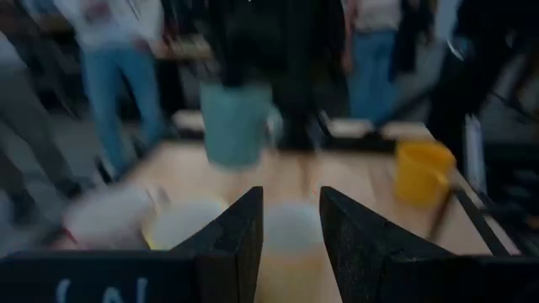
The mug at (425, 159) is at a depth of 50.8 cm.
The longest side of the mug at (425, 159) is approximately 12.0 cm.
